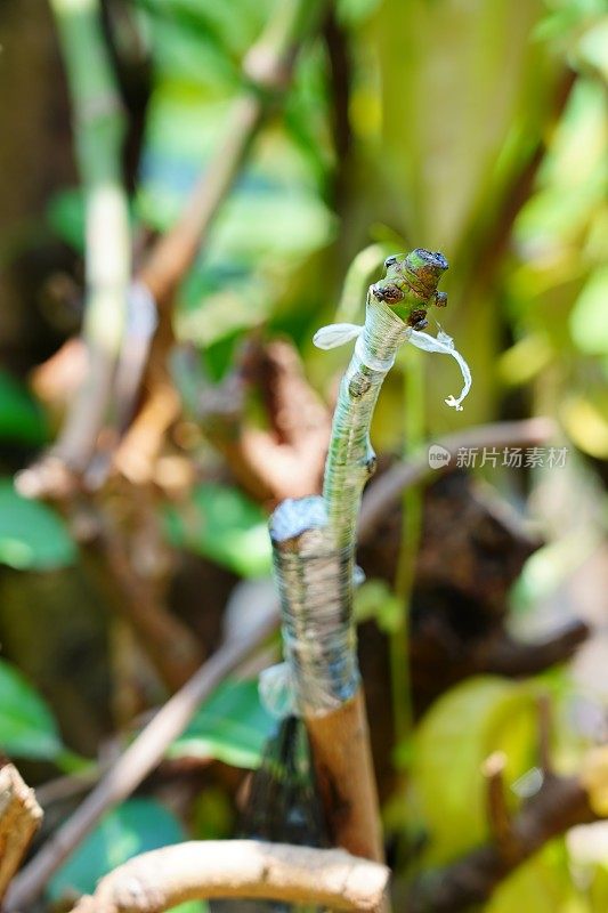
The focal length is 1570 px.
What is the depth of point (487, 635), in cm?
68.2
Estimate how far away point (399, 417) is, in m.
0.649
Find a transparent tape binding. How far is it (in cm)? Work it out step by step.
Pixel: (310, 613)
Edge pixels: (308, 499), (315, 713)
Size in the image = √((315 - 308)² + (713 - 499)²) = 214 px
Real size ≈ 6.3 cm
Depth = focal length × real size / size in the image = 1570 × 6.3 / 214 = 46.2 cm
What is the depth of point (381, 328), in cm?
40.7
